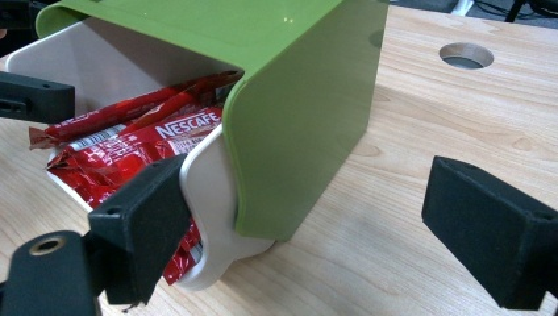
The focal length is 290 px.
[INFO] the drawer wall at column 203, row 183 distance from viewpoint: 0.087 m
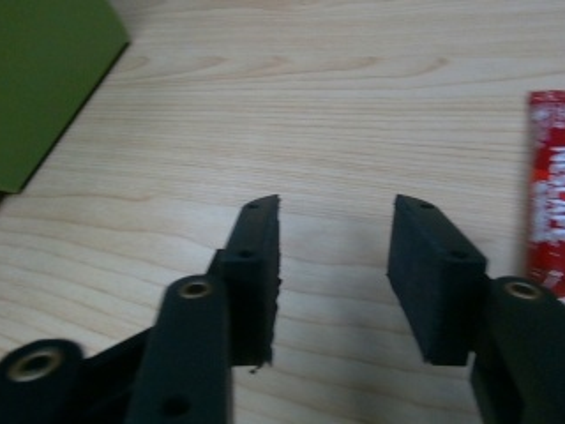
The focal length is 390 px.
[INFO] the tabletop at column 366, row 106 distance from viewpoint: 0.174 m
